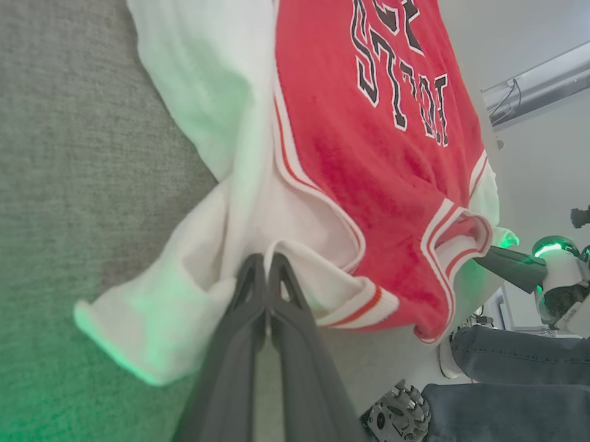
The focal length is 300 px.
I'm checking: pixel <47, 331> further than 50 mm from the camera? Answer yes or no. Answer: Yes.
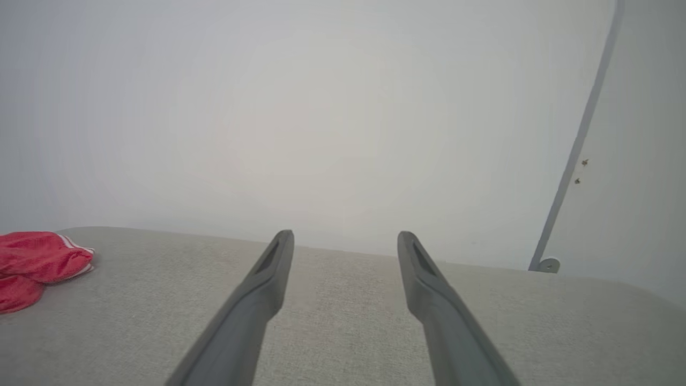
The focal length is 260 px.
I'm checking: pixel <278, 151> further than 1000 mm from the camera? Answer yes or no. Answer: No.
